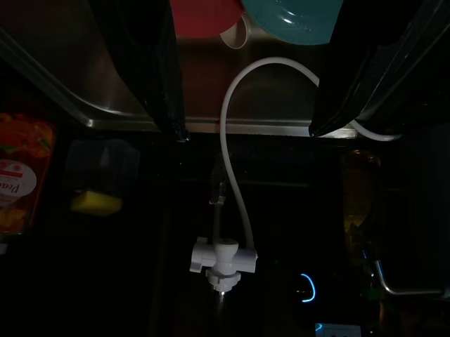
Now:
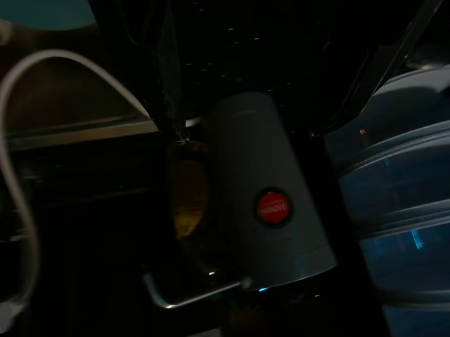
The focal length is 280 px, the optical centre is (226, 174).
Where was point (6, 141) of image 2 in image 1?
[225, 124]
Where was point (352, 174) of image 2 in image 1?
out of view
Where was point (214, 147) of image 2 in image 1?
[416, 164]
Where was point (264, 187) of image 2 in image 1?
out of view
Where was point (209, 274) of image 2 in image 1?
[369, 273]
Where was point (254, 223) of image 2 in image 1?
out of view
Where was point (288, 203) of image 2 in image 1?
out of view
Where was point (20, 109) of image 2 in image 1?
[237, 100]
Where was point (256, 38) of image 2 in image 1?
out of view
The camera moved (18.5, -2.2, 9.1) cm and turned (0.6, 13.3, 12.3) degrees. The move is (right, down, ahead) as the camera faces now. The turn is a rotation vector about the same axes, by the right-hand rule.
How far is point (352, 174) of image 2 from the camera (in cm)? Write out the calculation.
Match in image 1: out of view, so can't triangulate
Depth by eye ≈ 44.2 cm
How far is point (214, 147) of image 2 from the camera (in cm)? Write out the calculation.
Match in image 1: (416, 164)
Lens distortion: small
Corrected for the turn = (416, 164) rotated by (-0.6, -13.3, -12.3) degrees = (328, 139)
Disparity in x = 328 − 214 = 114 px
Pixels from centre = 328 − 226 = 102 px
Depth = (focal length × move right − pixels from centre × move ahead) / disparity = (280 × 18.5 − 102 × 9.1) / 114 = (5180 − 928.2) / 114 = 4251.8 / 114 = 37.3 cm
